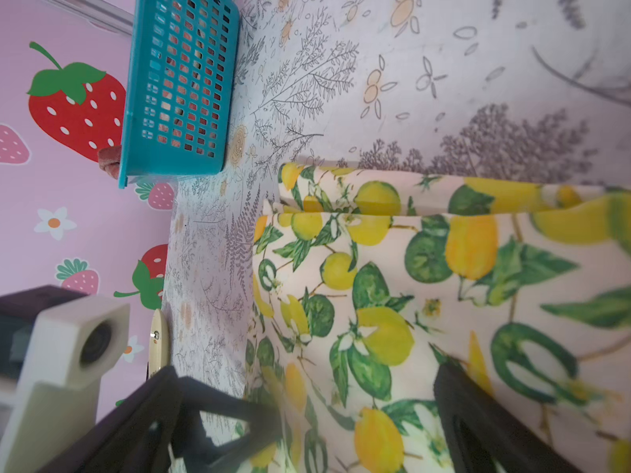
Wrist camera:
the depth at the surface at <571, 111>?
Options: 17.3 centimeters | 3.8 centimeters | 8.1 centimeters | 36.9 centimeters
8.1 centimeters

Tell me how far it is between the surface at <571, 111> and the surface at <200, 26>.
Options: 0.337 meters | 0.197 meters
0.337 meters

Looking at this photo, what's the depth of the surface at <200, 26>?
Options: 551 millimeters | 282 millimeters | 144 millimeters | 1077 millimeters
282 millimeters

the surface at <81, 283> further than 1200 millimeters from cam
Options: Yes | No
No

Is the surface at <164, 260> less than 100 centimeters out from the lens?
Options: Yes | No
Yes

